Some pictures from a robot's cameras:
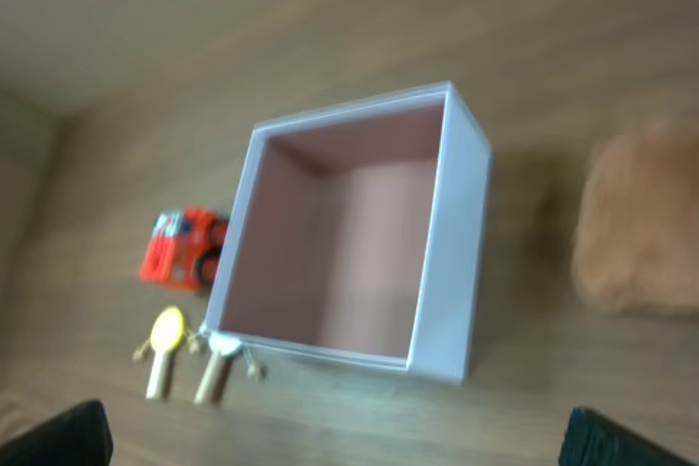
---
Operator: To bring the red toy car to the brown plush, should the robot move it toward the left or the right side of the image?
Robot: Right
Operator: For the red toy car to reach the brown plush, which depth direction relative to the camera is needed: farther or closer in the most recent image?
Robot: Closer
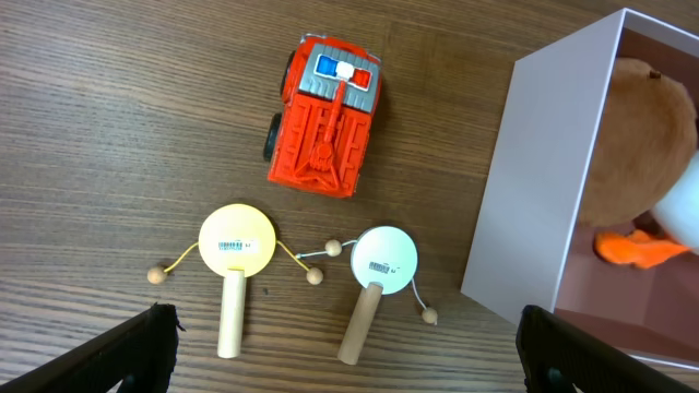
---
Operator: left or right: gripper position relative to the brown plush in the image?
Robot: Left
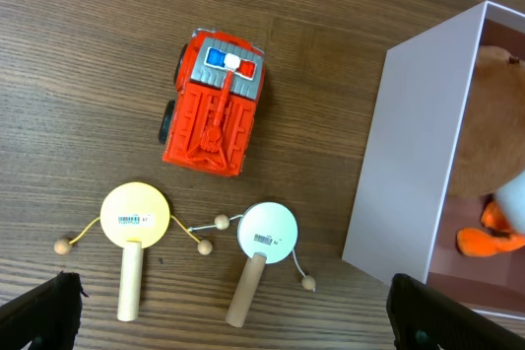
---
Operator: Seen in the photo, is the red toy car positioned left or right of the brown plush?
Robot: Left
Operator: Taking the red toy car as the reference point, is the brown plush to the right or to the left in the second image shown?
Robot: Right
